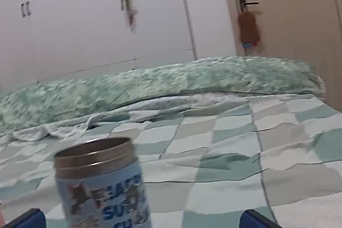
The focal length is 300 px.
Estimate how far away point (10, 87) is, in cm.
244.5
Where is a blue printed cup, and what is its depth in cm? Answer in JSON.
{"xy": [108, 209], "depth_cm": 24.4}
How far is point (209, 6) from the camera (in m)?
1.953
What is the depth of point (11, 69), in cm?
239.6
